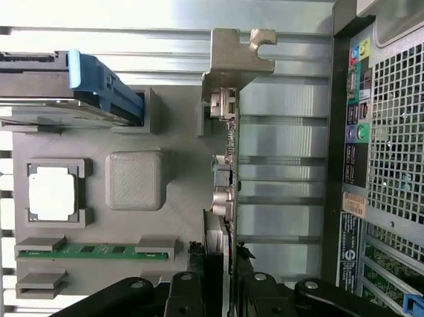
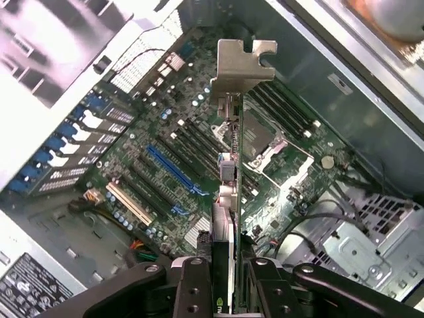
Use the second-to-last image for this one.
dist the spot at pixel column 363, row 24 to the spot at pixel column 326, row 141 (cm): 10.3
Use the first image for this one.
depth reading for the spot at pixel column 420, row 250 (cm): 17.8
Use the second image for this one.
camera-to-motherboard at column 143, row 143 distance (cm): 39.7
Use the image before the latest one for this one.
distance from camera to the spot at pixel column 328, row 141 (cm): 27.4
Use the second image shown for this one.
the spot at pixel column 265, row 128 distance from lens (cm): 39.2
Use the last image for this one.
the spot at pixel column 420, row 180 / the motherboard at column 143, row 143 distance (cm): 36.7
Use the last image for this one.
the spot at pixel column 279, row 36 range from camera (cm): 28.7
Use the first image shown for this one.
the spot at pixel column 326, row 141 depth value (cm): 28.1
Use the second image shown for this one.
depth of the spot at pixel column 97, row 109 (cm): 28.7
